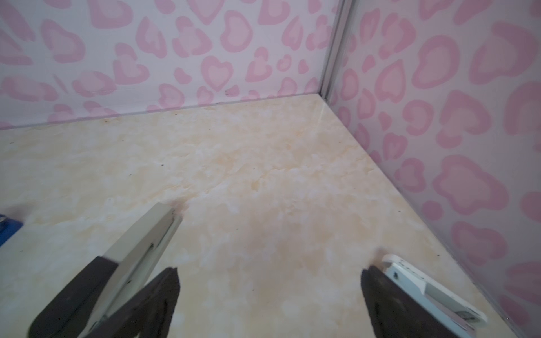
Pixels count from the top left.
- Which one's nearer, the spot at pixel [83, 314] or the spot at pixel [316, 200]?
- The spot at pixel [83, 314]
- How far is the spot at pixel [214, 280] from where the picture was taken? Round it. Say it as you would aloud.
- Twenty-three centimetres
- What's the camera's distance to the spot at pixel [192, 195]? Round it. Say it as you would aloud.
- Thirty centimetres
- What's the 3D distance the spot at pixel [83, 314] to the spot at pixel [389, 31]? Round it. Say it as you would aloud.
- Fifty-seven centimetres
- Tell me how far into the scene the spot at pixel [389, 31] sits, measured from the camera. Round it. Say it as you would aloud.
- Thirty-six centimetres
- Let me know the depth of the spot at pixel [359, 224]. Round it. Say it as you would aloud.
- Twenty-nine centimetres
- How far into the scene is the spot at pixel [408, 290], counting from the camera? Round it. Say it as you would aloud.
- Twenty-one centimetres
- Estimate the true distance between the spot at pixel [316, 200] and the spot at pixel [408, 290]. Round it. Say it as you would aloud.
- Fifteen centimetres
